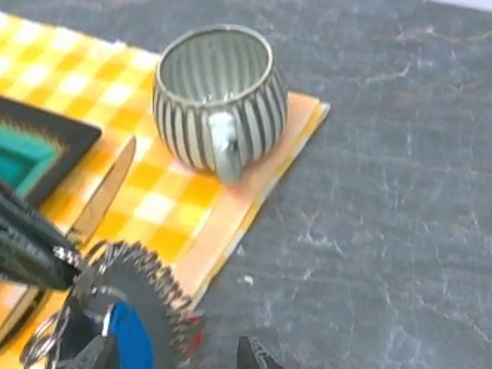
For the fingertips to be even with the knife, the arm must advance 9.0 inches.
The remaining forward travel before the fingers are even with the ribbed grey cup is 9.9 inches.
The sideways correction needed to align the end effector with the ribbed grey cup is 0.7 inches to the right.
